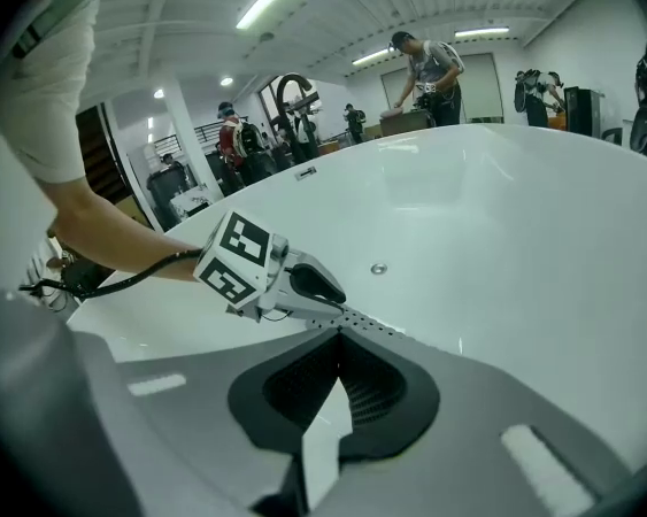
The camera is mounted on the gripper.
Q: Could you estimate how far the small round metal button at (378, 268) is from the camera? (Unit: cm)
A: Around 68.5 cm
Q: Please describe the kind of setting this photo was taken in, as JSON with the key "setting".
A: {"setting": "a large indoor workspace with several people"}
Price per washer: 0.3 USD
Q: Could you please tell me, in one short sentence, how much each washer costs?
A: Each washer costs 0.3 USD.
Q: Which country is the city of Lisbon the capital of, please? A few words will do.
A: Portugal
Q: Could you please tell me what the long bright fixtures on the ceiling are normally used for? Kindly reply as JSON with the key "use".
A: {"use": "lighting the room"}
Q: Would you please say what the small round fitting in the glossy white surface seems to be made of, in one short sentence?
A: It seems to be made of shiny metal.
